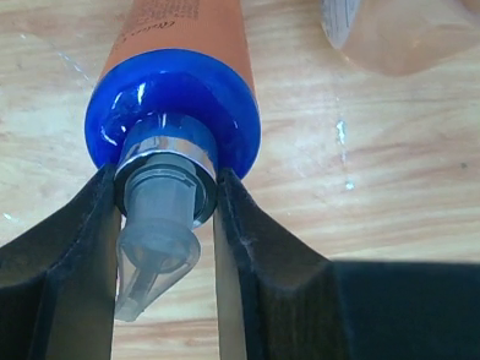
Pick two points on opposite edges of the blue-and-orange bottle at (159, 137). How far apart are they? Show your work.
True span ≈ 5.6 cm
Edge pixels: (89, 149), (259, 120)
Span in the image = √((259 − 89)² + (149 − 120)²) = 172 px
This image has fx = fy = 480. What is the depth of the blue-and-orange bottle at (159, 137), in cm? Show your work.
Depth = focal length × true span / span in the image = 480 × 5.6 / 172 = 15.6 cm
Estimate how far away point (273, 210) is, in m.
0.285
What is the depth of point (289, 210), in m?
0.284
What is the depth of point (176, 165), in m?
0.123
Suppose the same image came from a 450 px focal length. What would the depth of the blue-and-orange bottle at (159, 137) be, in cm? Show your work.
Depth = focal length × true span / span in the image = 450 × 5.6 / 172 = 14.7 cm
